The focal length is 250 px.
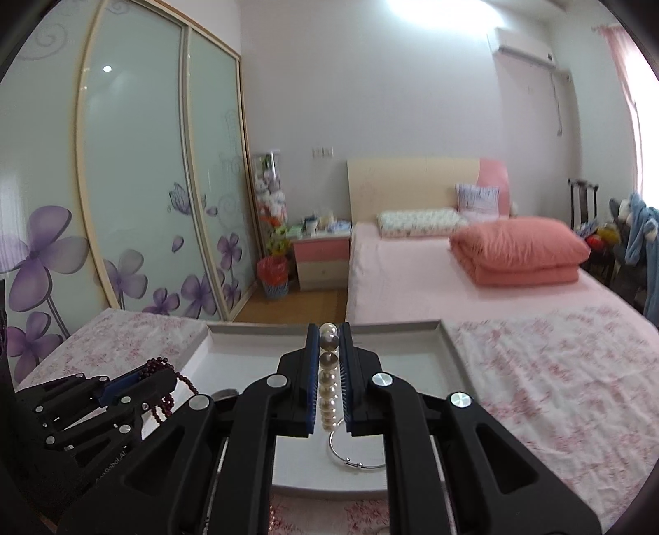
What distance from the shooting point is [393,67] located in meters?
1.64

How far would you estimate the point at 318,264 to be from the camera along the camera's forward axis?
1.99 metres

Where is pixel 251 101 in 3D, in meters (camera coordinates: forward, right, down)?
(1.868, -0.701, -1.507)

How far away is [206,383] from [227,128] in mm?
2018

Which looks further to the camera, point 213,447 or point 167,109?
point 167,109

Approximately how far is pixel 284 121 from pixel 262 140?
10.05 inches

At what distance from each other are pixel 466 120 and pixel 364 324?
227.6cm

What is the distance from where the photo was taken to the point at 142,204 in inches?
38.00

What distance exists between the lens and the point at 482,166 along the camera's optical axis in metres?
1.80

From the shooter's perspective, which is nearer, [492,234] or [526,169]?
[492,234]

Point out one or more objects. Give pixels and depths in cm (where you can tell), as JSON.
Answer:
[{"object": "white pearl bracelet", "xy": [328, 383]}, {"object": "red beads", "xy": [169, 404], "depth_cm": 13.2}]

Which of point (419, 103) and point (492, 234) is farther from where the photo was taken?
point (419, 103)

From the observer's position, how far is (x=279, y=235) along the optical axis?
81.17 inches

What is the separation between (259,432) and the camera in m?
0.06

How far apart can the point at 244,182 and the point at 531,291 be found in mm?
2186

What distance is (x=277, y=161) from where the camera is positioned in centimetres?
199.5

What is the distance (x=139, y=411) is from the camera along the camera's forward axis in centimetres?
9.6

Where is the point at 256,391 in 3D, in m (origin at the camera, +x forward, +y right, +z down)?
(0.070, -0.023, 0.039)
